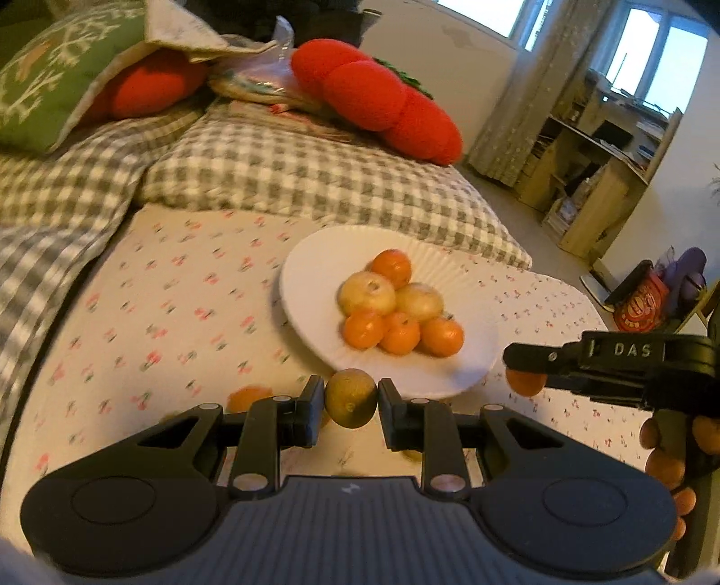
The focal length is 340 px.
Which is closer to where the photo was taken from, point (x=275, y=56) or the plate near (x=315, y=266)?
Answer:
plate near (x=315, y=266)
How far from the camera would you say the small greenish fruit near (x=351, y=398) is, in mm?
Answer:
137
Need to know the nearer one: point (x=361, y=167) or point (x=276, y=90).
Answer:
point (x=361, y=167)
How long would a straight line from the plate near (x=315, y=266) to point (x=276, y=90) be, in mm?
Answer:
413
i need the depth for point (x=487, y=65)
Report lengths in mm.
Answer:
1739
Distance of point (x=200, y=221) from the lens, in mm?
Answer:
355
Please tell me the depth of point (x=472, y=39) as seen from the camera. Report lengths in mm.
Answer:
1615
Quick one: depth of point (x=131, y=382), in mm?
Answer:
211
